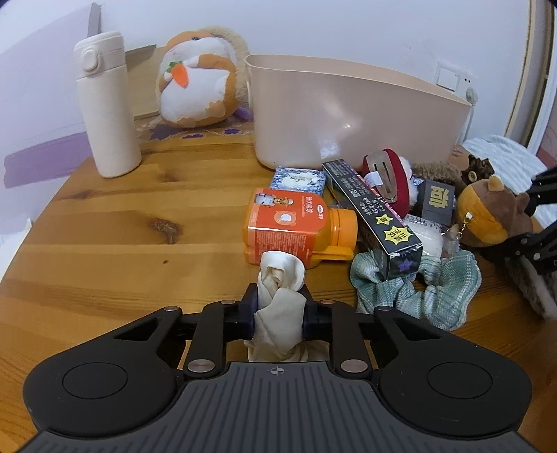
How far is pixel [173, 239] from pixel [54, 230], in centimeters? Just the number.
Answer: 15.4
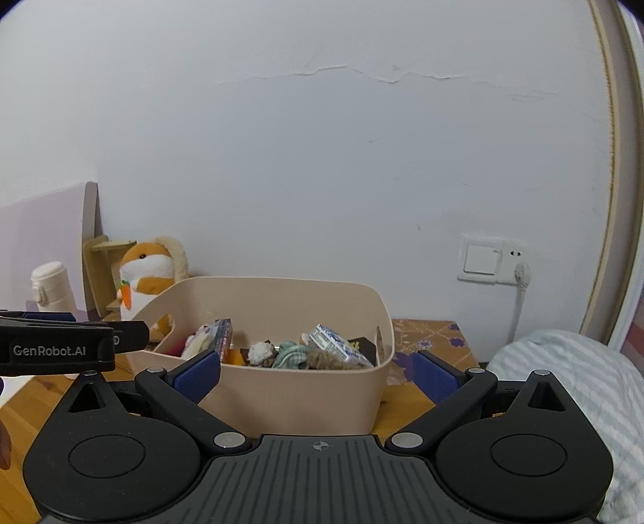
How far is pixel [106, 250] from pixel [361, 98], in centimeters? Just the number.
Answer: 61.2
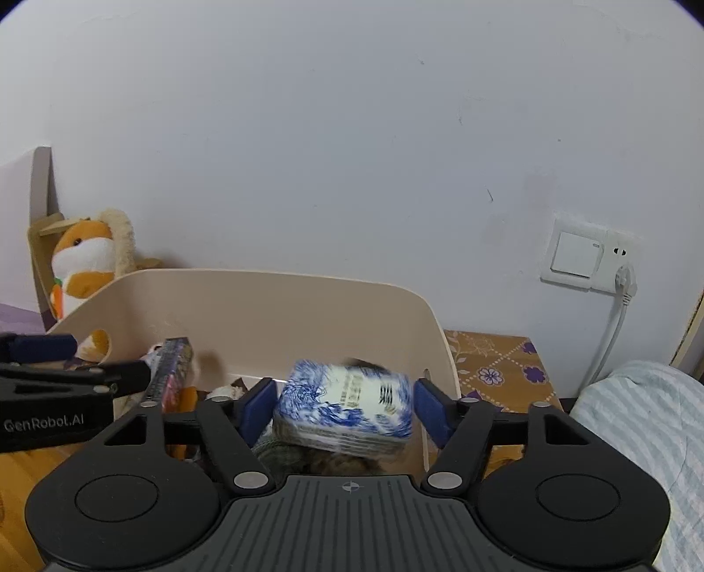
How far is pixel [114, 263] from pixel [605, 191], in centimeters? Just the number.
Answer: 58.4
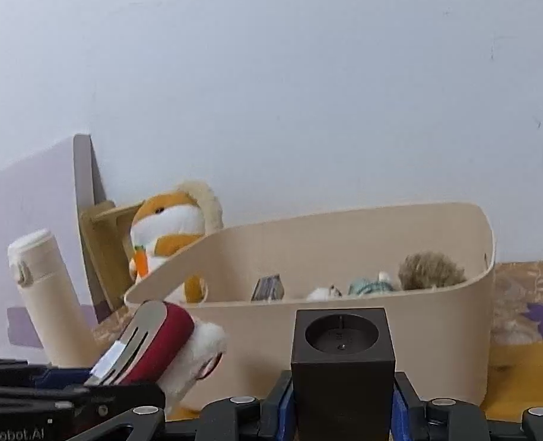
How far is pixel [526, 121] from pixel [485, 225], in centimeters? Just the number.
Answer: 21.7
